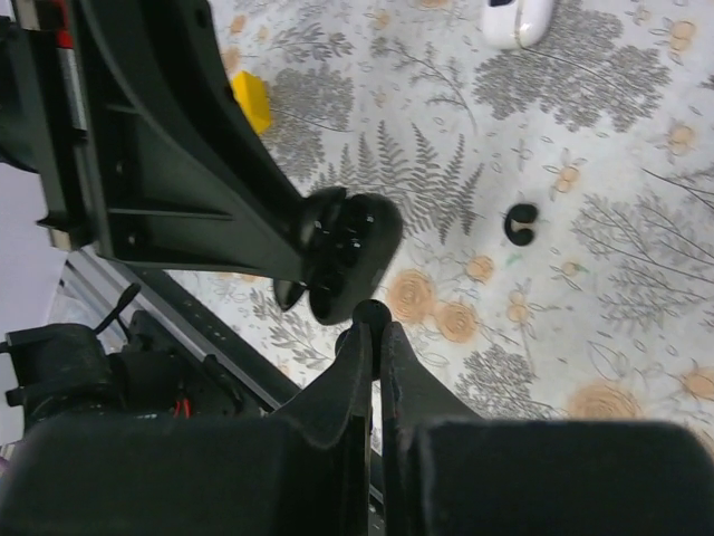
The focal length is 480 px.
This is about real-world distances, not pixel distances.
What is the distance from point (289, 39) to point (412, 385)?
0.44 metres

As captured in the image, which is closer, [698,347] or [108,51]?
[108,51]

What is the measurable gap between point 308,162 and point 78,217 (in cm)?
24.9

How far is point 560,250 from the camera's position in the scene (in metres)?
0.29

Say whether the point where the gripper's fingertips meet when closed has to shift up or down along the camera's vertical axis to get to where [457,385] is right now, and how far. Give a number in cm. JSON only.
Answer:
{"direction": "down", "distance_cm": 5.9}

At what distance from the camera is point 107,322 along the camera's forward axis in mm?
505

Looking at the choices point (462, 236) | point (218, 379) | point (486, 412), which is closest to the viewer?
point (486, 412)

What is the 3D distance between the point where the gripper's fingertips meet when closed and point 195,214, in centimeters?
9.1

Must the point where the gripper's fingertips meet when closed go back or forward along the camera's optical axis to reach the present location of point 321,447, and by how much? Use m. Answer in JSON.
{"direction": "back", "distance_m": 0.106}

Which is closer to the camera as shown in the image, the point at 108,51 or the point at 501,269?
the point at 108,51

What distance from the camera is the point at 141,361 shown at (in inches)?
18.11

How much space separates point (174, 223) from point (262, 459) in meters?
0.18

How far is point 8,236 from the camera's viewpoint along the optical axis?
0.63 meters

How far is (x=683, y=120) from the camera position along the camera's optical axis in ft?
0.84

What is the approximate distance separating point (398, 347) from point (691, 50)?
264 millimetres

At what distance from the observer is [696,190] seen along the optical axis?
0.25m

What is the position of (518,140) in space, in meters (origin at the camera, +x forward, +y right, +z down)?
(0.311, 0.106, -0.084)

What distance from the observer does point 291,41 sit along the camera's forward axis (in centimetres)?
45.2

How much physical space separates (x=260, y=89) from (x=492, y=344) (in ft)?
1.05

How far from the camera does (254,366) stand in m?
0.44

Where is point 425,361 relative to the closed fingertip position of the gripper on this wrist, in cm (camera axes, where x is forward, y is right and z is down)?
(18.8, 4.2, 4.5)

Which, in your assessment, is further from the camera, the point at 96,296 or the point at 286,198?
the point at 96,296

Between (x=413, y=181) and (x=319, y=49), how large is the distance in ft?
0.54

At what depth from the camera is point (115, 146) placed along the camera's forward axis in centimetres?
18.6

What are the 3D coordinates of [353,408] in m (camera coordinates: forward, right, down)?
(0.081, -0.001, 0.024)

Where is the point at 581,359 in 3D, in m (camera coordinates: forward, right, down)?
(0.275, 0.132, 0.053)

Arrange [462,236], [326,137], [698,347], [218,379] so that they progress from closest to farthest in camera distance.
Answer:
[698,347], [462,236], [326,137], [218,379]
